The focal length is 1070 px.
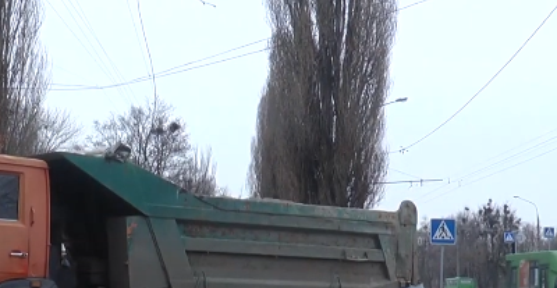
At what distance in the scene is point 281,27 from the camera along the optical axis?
26.9 meters

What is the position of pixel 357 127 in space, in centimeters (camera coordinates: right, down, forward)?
(194, -42, 2677)

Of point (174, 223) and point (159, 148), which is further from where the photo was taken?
point (159, 148)

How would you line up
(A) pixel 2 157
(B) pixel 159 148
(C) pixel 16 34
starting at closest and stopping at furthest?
(A) pixel 2 157, (C) pixel 16 34, (B) pixel 159 148

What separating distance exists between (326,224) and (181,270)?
2.22 meters

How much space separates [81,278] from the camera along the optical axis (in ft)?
40.5

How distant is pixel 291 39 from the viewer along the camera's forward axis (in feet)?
87.3

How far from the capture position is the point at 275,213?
12932 mm

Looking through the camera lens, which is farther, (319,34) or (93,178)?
(319,34)

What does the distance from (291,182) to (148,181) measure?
15316 mm

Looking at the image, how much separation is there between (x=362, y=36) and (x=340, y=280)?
45.3 feet

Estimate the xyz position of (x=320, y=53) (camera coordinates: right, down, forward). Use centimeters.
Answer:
(104, -224, 2654)

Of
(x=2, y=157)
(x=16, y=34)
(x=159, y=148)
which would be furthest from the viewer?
(x=159, y=148)

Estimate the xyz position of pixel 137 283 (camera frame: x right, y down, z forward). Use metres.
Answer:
(-1.56, 1.54, 11.72)

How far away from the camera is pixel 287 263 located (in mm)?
13048

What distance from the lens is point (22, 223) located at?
37.0ft

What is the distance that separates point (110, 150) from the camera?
465 inches

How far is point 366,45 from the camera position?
26.5m

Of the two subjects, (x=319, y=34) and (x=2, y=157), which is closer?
(x=2, y=157)

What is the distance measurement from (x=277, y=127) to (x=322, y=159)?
1.48 meters

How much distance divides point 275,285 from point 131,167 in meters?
2.36

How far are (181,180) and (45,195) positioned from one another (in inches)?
1460

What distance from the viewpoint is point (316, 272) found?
1331 cm
